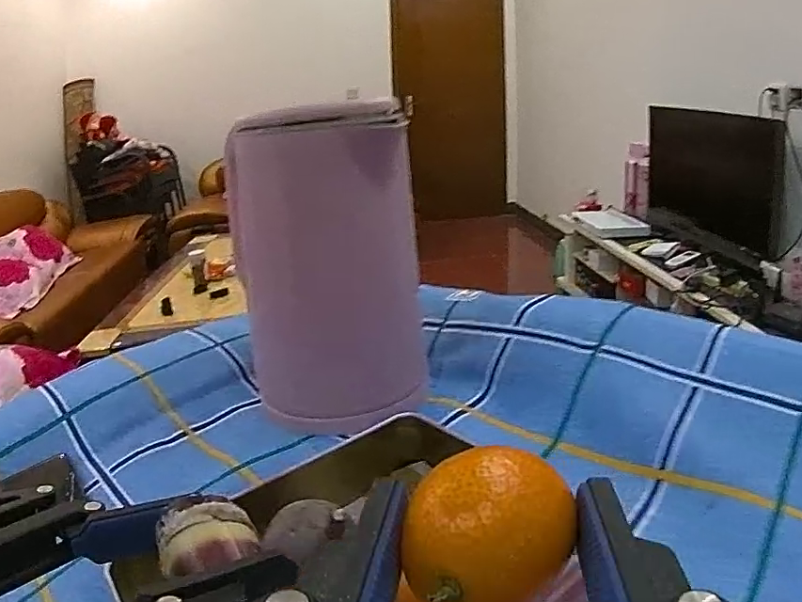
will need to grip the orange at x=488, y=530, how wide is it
0.037 m

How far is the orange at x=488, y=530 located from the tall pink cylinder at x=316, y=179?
About 0.296 m, straight-line.

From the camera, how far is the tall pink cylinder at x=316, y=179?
Estimated at 0.341 m.

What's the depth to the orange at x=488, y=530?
0.102 m, roughly.

